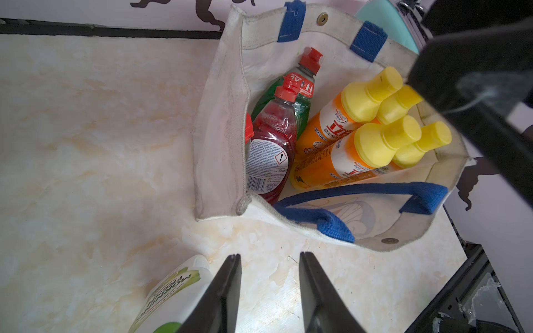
> Should the photographer's focus distance for the dark green bottle at (306, 71) be set farther or nearer compared with that for the white bottle at (173, 299)?
Farther
> If this photo were flipped vertically, top to bottom, would the dark green bottle at (306, 71) be on the right or left side of the white bottle at (173, 299)?
Right
> If the camera moved only as far as the dark green bottle at (306, 71) is away, would it still fall short of the white bottle at (173, 299)?
No
> Moving the center of a region of interest from the dark green bottle at (306, 71) over to the white bottle at (173, 299), is the horizontal move to the right or left?
Left
